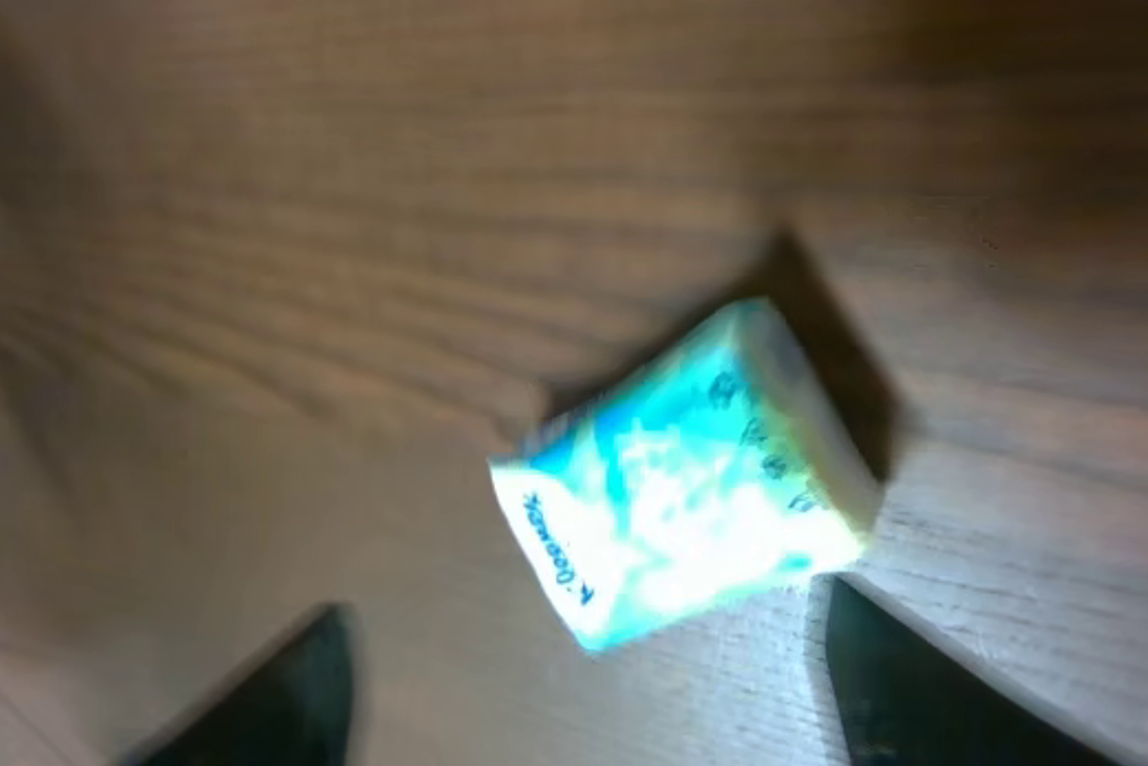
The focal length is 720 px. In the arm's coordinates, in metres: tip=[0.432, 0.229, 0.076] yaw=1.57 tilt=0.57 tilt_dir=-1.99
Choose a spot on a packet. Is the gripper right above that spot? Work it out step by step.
Packet: at (689, 493)
Spot straight below the gripper: (699, 523)
Gap right in the picture ≈ -0.002 m
Gap up in the picture ≈ 0.006 m
Picture right, in the arm's axes = (cos(yaw), sin(yaw)) = (cos(1.57), sin(1.57)) = (0.001, 1.000)
Picture up, in the arm's axes = (-sin(yaw), cos(yaw)) = (-1.000, 0.001)
Move = gap right × picture right + gap up × picture up = -0.002 × (0.001, 1.000) + 0.006 × (-1.000, 0.001) = (-0.006, -0.002) m
New position = tip + move = (0.432, 0.229) + (-0.006, -0.002) = (0.426, 0.227) m
Distance to move = √((-0.006)² + (-0.002)²) = 0.006 m
Lined up (within 0.02 m)? 0.006 < 0.02, so yes
